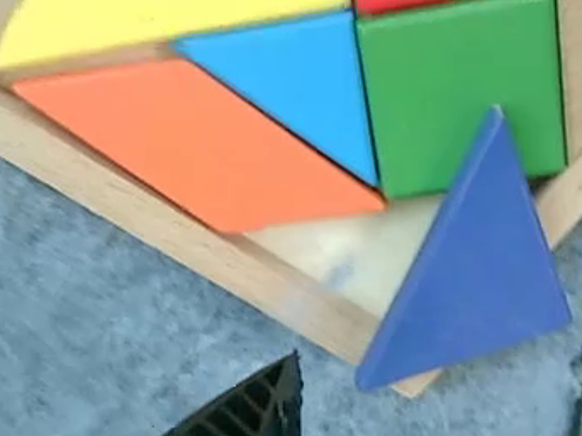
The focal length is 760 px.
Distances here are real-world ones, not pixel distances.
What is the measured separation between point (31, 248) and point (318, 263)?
63 mm

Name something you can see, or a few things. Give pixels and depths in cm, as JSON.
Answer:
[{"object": "blue triangle", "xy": [472, 273], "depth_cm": 14.7}, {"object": "wooden tray", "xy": [109, 185], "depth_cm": 16.0}]

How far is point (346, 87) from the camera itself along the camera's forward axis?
145 mm

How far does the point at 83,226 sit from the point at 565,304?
10.3 cm

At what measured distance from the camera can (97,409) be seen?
0.185 metres

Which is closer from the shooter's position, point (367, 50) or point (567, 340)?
point (367, 50)

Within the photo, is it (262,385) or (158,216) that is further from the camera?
(158,216)

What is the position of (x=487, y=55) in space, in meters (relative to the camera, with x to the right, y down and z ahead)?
(0.036, -0.030, 0.140)

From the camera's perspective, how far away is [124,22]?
0.481 ft

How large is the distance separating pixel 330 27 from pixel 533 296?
2.56 inches

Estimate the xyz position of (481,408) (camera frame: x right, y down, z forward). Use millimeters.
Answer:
(45, 45, 176)

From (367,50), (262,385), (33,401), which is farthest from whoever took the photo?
(33,401)

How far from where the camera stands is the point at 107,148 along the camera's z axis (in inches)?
6.12

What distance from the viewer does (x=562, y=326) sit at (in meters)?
0.152

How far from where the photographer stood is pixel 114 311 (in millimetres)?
176

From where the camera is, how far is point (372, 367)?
0.155 metres

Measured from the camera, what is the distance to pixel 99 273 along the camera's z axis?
0.173 meters

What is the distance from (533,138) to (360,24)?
39mm
